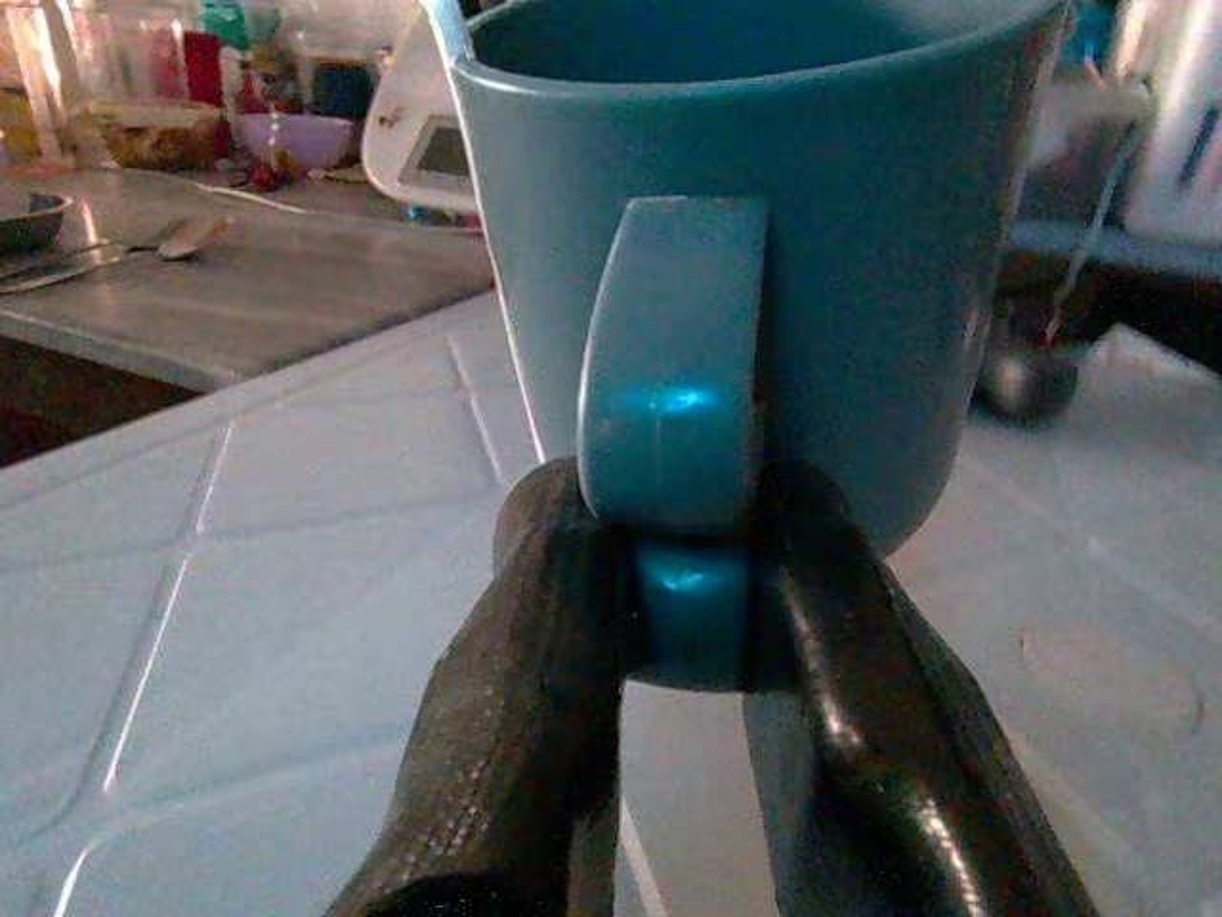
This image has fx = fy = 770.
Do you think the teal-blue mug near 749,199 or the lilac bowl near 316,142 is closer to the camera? teal-blue mug
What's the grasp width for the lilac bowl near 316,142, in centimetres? 6.9
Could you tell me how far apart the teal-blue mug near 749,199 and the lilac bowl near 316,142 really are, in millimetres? 991
